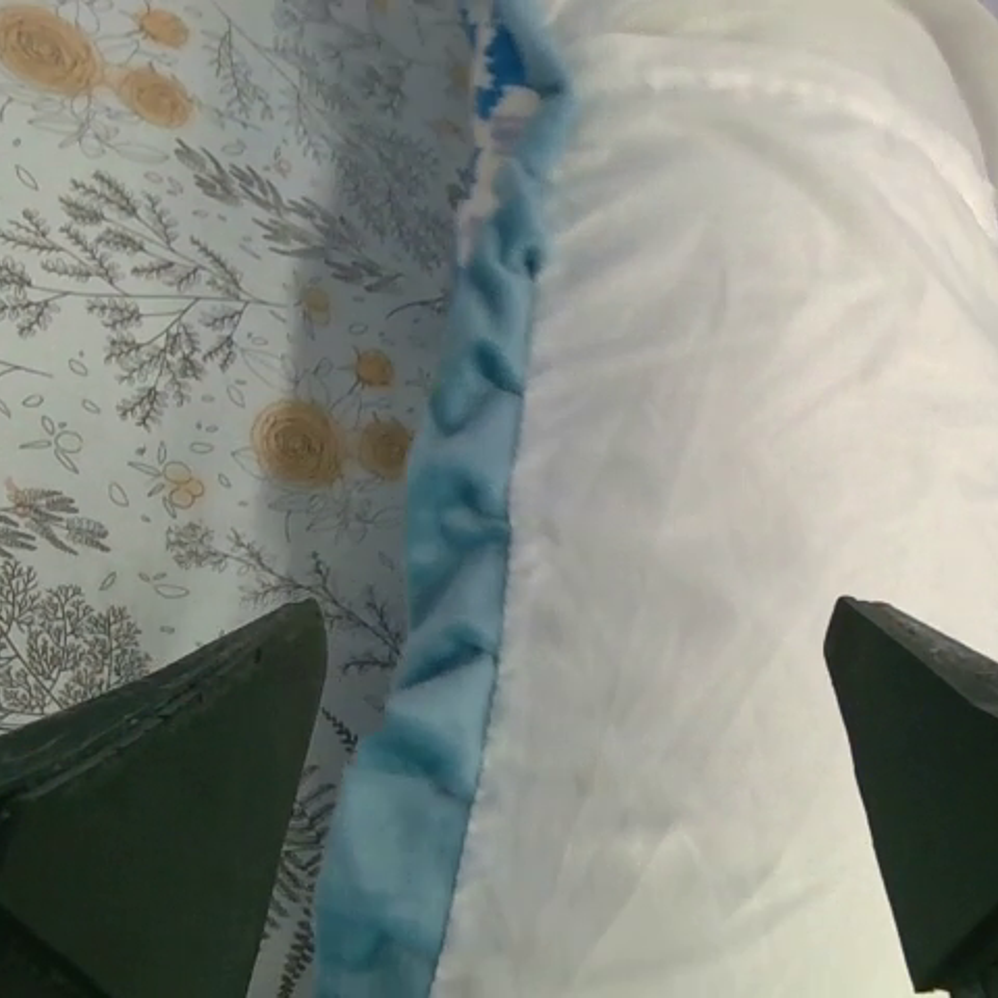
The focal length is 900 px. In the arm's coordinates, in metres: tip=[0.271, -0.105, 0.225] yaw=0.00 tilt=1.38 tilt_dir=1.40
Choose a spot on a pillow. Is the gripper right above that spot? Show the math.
Pillow: at (734, 441)
Going straight down, the gripper lands at: (179, 774)
Offset right in the image ≈ 0.107 m
Offset up in the image ≈ 0.097 m
Image right, in the arm's axes = (cos(yaw), sin(yaw)) = (cos(0.00), sin(0.00)) = (1.000, 0.000)
Image up, in the arm's axes = (-sin(yaw), cos(yaw)) = (0.000, 1.000)
Move = offset right × image right + offset up × image up = 0.107 × (1.000, 0.000) + 0.097 × (0.000, 1.000) = (0.107, 0.097) m
New position = tip + move = (0.271, -0.105) + (0.107, 0.097) = (0.378, -0.008) m
Distance to move = √(0.107² + 0.097²) = 0.144 m
Lined up (within 0.02 m)? 0.144 ≥ 0.02, so no
